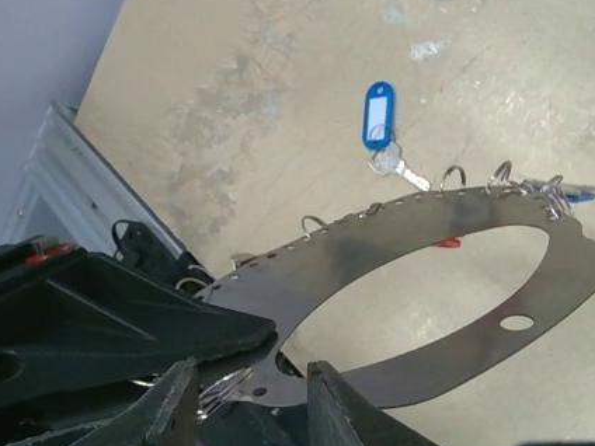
- I want to know how far the spot near [378, 118] is from the camera. Answer in centimeters. Reply in plain English.
- 43.6 centimeters, roughly.
- Give me the direct distance from the spot near [378, 118] to the point at [591, 34]. Answer in centimeters. Reply in plain English.
- Roughly 13.9 centimeters.
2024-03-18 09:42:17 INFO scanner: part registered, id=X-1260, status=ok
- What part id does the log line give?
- The log line gives the part id X-1260.
- Tell me if the point at [97, 222] is nearer to the camera than 100 centimeters.
- yes
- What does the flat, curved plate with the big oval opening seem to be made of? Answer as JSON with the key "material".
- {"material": "metal"}
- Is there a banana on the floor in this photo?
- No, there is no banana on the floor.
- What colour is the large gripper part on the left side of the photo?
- The large gripper part on the left is black.
- the point at [569, 82] further than 20 centimeters from cam
- yes
